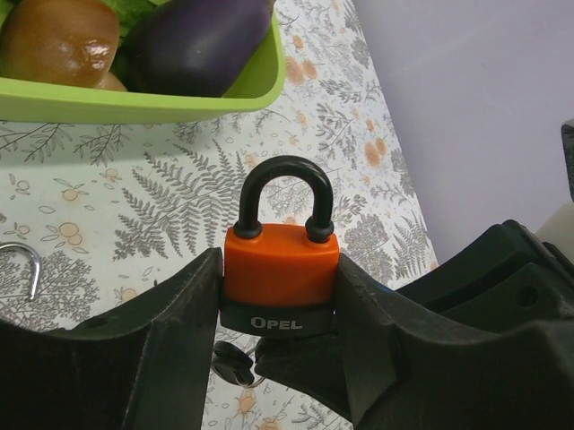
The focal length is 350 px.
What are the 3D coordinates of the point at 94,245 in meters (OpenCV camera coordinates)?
(-0.127, 0.018, 0.239)

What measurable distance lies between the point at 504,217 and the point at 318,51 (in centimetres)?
40.0

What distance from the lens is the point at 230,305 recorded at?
0.422ft

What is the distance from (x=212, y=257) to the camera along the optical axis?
0.447 ft

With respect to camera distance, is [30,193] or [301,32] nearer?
[30,193]

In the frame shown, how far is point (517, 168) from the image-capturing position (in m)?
0.549

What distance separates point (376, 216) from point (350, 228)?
7.4 cm

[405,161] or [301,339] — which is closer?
[301,339]

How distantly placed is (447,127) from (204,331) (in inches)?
23.86

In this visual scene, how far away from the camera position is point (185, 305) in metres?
0.094

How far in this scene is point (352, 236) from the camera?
45.4 cm

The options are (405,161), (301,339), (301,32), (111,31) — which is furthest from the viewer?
(405,161)

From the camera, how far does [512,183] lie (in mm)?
557

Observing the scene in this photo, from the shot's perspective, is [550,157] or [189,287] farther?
[550,157]

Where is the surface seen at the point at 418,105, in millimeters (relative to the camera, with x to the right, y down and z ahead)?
(246, -201, 621)

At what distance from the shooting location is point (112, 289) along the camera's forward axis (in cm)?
24.0

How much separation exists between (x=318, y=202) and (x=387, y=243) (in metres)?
0.421

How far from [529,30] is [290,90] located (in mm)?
378

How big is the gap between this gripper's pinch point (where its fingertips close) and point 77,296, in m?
0.153

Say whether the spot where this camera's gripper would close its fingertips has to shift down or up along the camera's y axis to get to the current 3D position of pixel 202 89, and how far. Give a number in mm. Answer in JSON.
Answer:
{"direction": "up", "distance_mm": 112}

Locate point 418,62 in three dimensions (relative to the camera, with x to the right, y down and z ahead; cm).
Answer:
(24.1, -27.2, 60.9)

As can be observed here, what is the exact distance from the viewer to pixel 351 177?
48.5 cm

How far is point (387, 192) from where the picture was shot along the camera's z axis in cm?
54.8

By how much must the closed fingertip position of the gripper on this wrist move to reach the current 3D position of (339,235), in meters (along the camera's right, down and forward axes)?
(0.075, 0.003, 0.286)

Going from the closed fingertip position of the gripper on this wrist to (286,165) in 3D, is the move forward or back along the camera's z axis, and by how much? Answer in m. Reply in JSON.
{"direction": "back", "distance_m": 0.037}

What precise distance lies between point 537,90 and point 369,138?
25.4cm

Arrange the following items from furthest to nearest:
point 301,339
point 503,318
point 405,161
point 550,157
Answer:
point 405,161
point 550,157
point 301,339
point 503,318
